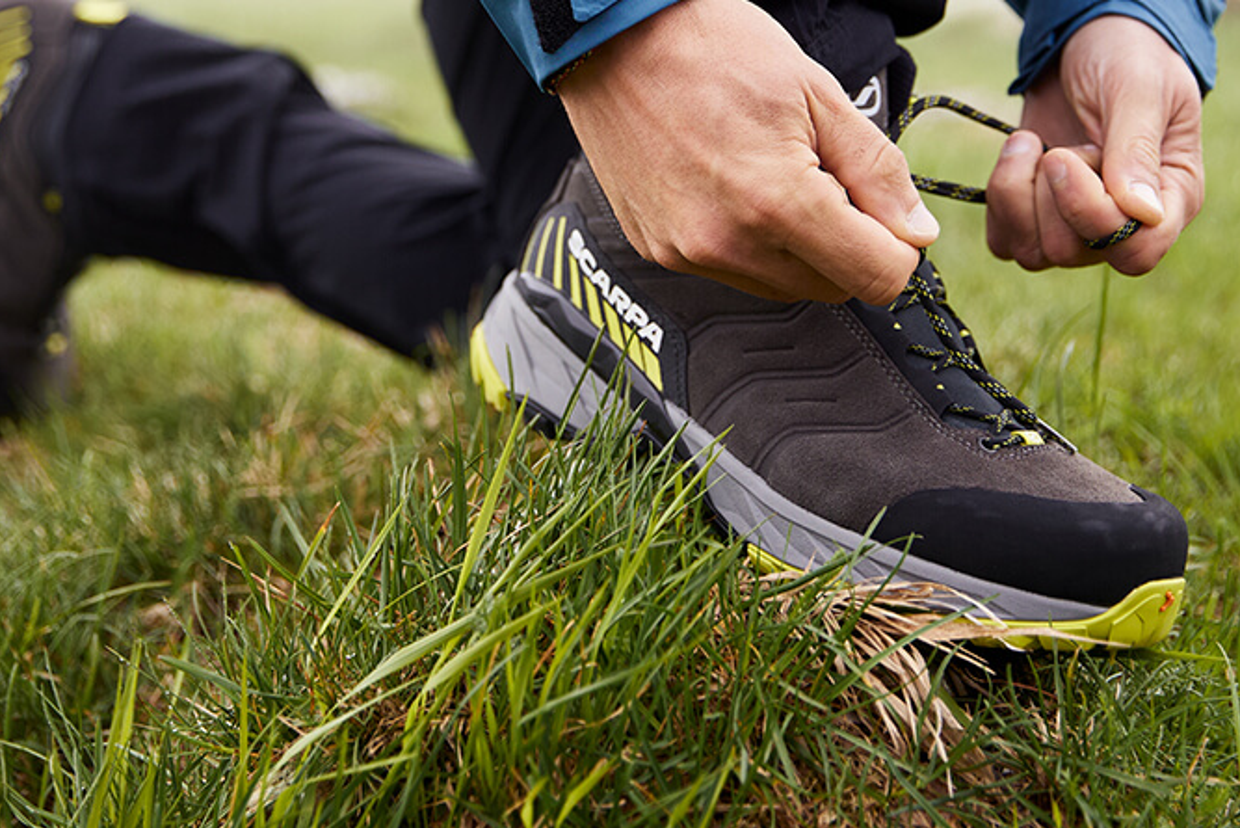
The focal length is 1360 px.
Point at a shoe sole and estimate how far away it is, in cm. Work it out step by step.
Location: (761, 507)
Edge pixels: (471, 339), (1157, 641)
Apparent span = √((1157 - 471)² + (641 - 339)²) = 750 px
Physical span ≈ 28.0 cm
Distance = focal length × physical span / apparent span = 1360 × 28.0 / 750 = 50.8 cm
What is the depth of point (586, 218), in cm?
56.5
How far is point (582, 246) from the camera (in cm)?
56.4
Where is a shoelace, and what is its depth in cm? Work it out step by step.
Location: (939, 307)
Edge pixels: (939, 95), (995, 449)
Apparent span = √((995 - 939)² + (449 - 95)²) = 358 px
Physical span ≈ 13.6 cm
Distance = focal length × physical span / apparent span = 1360 × 13.6 / 358 = 51.7 cm
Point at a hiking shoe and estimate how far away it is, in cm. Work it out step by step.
Location: (833, 432)
Edge pixels: (510, 276), (1179, 594)
Apparent span = √((1179 - 510)² + (594 - 276)²) = 741 px
Physical span ≈ 27.8 cm
Distance = focal length × physical span / apparent span = 1360 × 27.8 / 741 = 51.0 cm
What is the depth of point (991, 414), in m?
0.504
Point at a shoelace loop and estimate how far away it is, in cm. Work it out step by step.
Location: (982, 192)
Edge pixels: (902, 112), (1116, 244)
Apparent span = √((1116 - 902)² + (244 - 112)²) = 251 px
Physical span ≈ 9.9 cm
Distance = focal length × physical span / apparent span = 1360 × 9.9 / 251 = 53.6 cm
